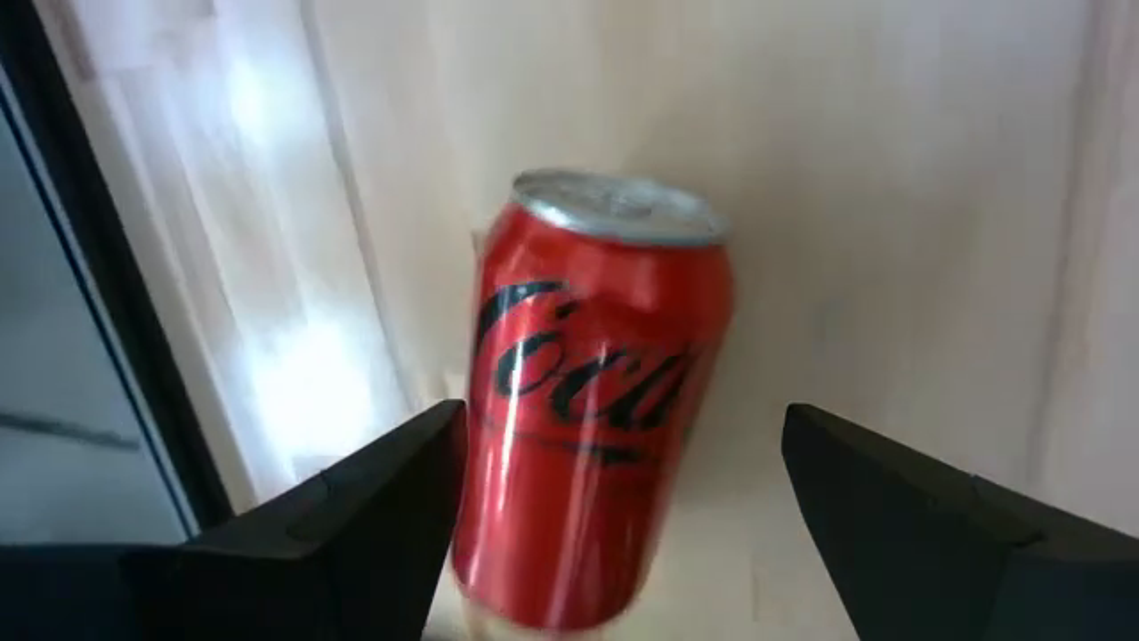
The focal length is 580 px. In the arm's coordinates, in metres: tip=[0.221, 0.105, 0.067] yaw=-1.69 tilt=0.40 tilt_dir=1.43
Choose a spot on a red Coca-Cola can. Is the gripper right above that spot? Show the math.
Red Coca-Cola can: at (588, 401)
Where the gripper would land: (639, 409)
Gap right in the image: about -0.008 m
Gap up in the image: about 0.003 m
Image right, in the arm's axes = (cos(yaw), sin(yaw)) = (cos(-1.69), sin(-1.69)) = (-0.119, -0.993)
Image up, in the arm's axes = (-sin(yaw), cos(yaw)) = (0.993, -0.119)
Move = gap right * image right + gap up * image up = -0.008 * (-0.119, -0.993) + 0.003 * (0.993, -0.119) = (0.004, 0.008) m
Goal = tip + move = (0.221, 0.105) + (0.004, 0.008) = (0.225, 0.113) m
Distance to move = sqrt(0.004^2 + 0.008^2) = 0.009 m
Lined up (within 0.02 m)? 0.009 < 0.02, so yes
